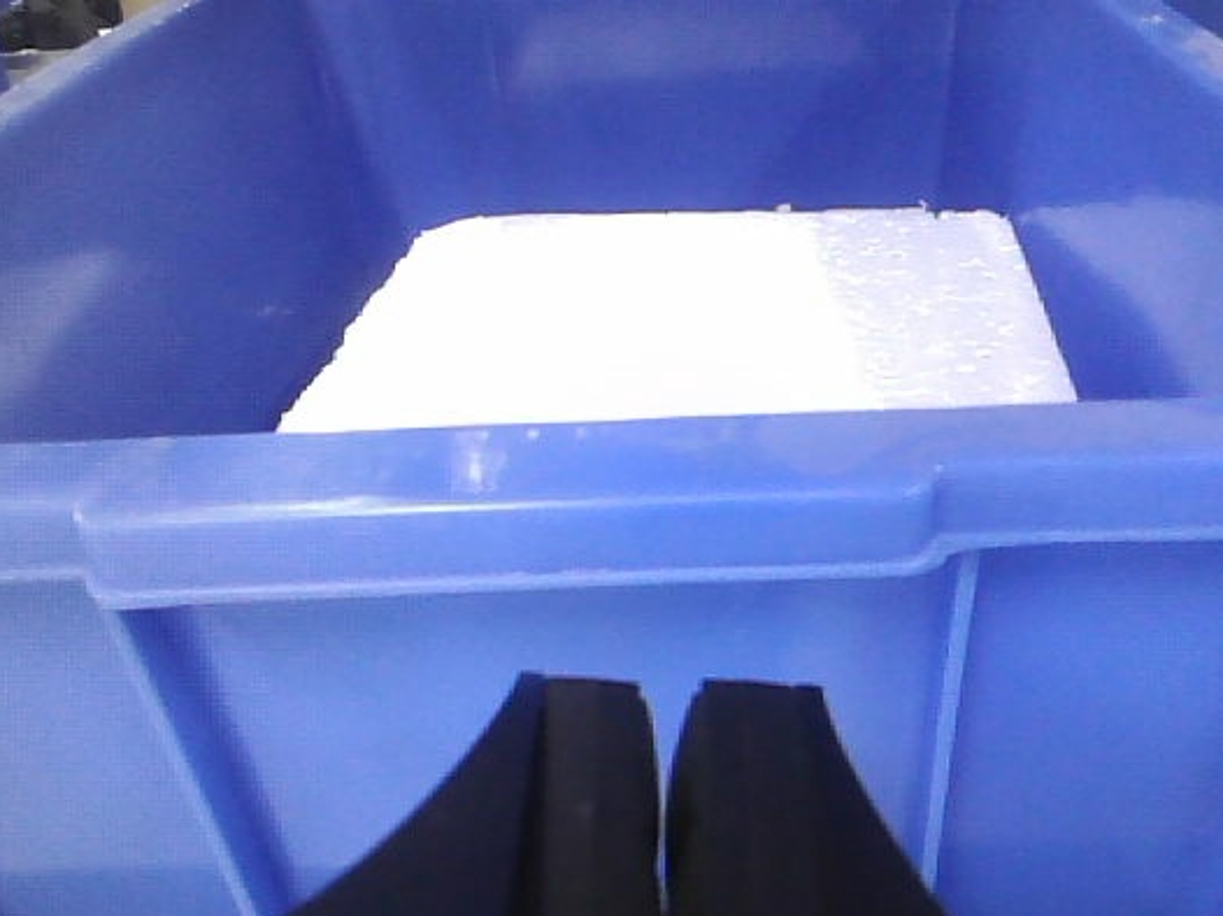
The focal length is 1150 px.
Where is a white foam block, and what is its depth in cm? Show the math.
Pixel: (580, 315)
Edges: (352, 326), (1038, 299)
Size in the image = √((1038 - 352)² + (326 - 299)²) = 687 px
Real size ≈ 26.6 cm
Distance = focal length × real size / size in the image = 1150 × 26.6 / 687 = 44.5 cm
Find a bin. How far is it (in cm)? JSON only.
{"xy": [1096, 626], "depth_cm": 19.9}
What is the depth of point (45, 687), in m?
0.207
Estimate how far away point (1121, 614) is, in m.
0.197
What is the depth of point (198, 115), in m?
0.423
